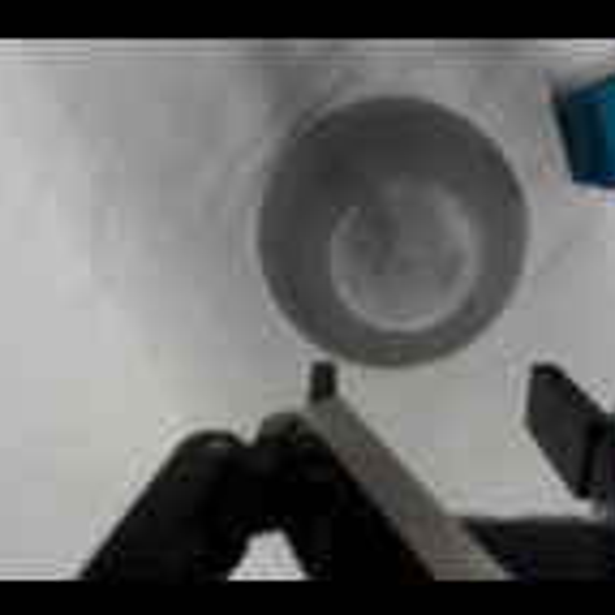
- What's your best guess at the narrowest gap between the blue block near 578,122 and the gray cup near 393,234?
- Roughly 4.0 cm
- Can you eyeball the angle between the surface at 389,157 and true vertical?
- Roughly 47°
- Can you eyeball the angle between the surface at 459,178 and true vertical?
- Roughly 47°
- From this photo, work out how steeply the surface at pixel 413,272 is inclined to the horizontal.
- Roughly 2°
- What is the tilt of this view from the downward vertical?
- Roughly 16°
